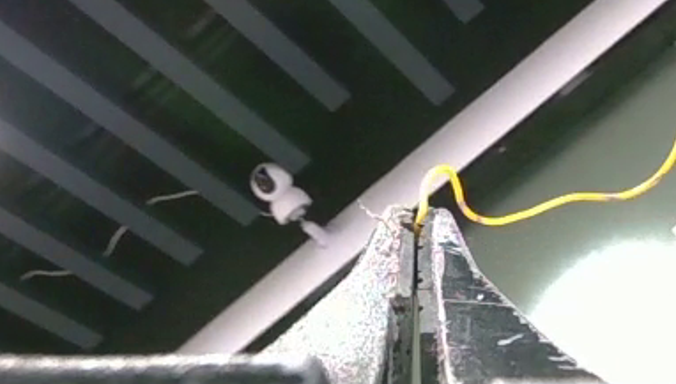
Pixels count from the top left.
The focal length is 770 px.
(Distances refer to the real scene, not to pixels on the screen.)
**Question:** how far apart pixel 53,345 and pixel 96,243
**Answer:** 0.36m

**Question:** For the log: distance between pixel 305,38 and pixel 623,248?
**Answer:** 0.89m

**Question:** between pixel 96,243 and pixel 305,38 which is further from camera
**Answer:** Pixel 96,243

**Question:** I'm checking: pixel 53,345 further than 0.9m from the camera?
**Answer:** Yes

